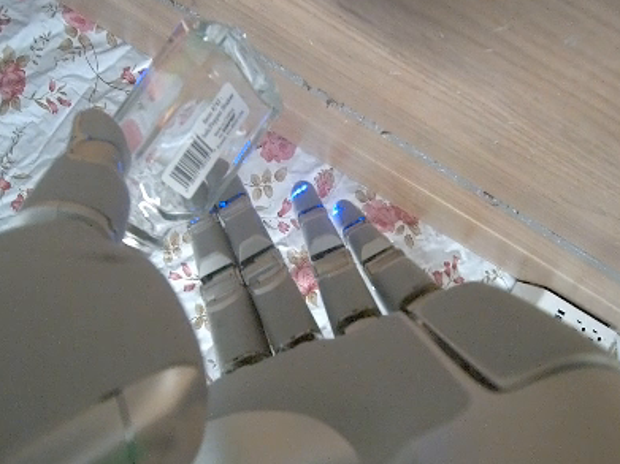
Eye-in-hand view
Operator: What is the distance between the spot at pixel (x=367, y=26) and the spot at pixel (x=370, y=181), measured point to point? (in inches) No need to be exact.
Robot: roughly 14 inches
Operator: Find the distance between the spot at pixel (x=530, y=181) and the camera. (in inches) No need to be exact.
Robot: roughly 11 inches
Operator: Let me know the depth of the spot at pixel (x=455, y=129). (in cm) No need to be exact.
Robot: roughly 27 centimeters
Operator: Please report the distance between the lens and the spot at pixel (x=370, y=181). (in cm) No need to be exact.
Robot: roughly 55 centimeters
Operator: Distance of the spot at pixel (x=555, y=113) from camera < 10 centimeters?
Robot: no
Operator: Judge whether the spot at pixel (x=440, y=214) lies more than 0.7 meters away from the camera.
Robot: no
